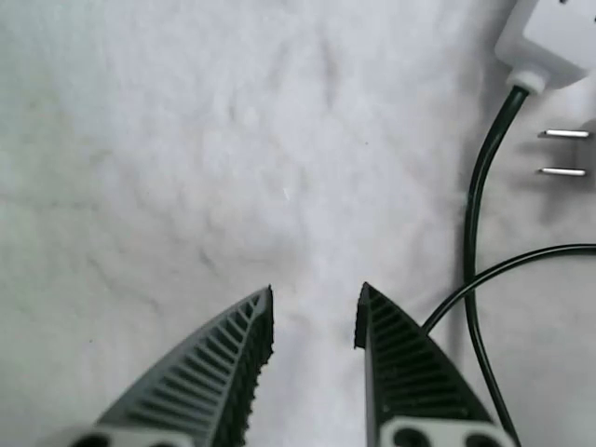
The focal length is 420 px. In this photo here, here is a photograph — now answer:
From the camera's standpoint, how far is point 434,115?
0.15 metres

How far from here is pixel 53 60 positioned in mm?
157

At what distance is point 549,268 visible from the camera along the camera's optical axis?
0.490 ft

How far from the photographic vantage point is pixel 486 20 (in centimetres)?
14.7

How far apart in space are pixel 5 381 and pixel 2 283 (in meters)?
0.04

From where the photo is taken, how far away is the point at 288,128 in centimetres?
15.3

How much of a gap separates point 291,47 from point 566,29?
87 mm

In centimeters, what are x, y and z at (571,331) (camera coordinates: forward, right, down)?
(15.0, 9.7, 3.9)

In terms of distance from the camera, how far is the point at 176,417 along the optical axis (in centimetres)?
8.1

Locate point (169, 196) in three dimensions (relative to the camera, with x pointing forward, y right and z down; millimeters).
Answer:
(157, -48, -10)

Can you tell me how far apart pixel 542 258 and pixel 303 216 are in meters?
0.09

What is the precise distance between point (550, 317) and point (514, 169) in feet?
0.18

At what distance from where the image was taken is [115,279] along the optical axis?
0.16m

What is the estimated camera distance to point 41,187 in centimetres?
15.9

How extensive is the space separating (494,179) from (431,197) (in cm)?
2.3

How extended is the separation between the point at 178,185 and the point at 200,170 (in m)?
0.01

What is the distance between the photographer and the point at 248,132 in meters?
0.15

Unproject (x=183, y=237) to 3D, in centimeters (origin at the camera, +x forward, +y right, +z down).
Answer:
(15.7, -4.3, 0.5)
